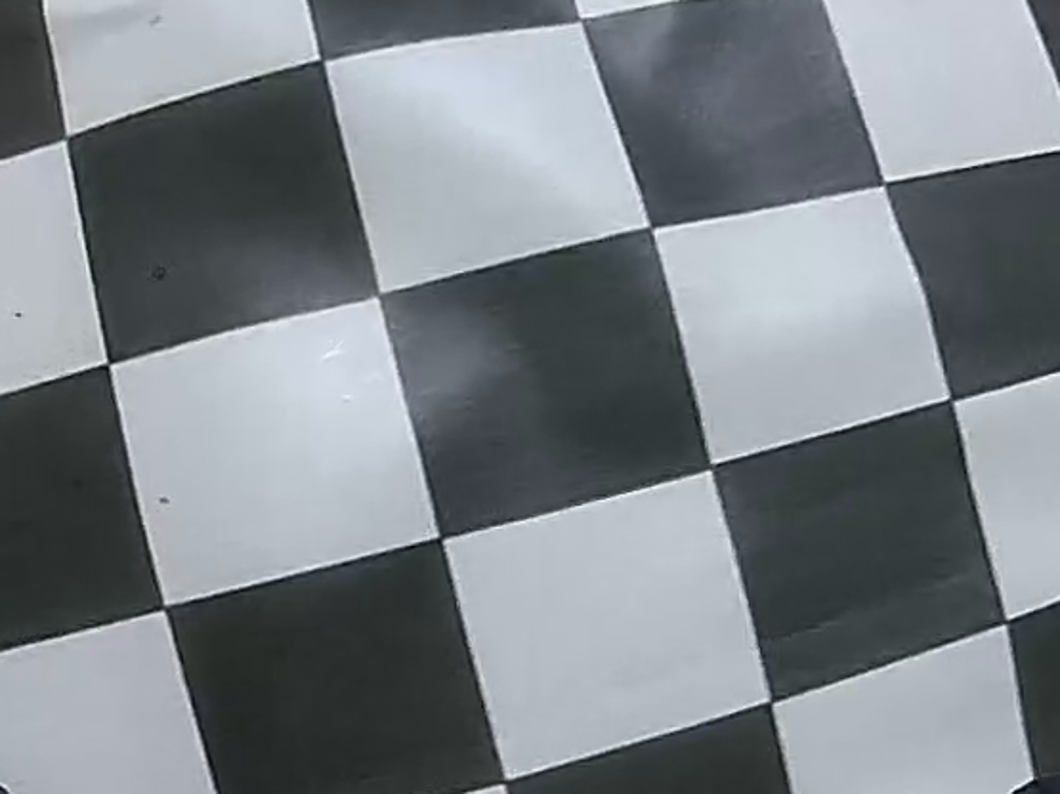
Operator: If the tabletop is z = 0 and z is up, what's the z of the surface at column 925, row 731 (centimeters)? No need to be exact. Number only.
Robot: 0
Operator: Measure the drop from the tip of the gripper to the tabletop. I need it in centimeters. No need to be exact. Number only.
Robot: 4
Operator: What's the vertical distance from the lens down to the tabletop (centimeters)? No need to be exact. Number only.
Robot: 18
